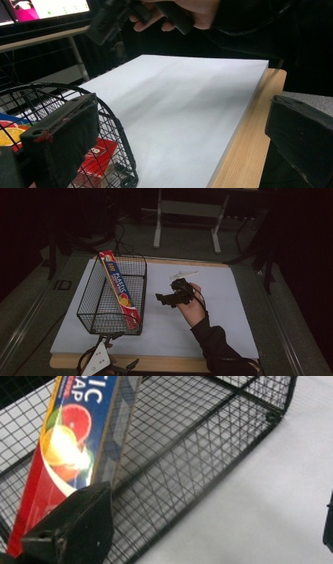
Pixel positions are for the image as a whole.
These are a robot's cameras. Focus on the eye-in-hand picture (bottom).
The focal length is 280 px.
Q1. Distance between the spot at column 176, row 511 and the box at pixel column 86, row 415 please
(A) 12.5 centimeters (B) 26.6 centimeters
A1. A

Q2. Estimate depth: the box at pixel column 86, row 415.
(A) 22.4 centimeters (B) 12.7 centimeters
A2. A

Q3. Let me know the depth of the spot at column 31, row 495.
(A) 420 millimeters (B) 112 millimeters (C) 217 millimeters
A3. C

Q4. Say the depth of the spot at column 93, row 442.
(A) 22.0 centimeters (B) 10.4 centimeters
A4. A

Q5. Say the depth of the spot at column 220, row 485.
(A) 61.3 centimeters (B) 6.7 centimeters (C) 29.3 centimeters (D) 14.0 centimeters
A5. C

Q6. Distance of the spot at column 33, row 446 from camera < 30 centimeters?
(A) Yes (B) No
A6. B

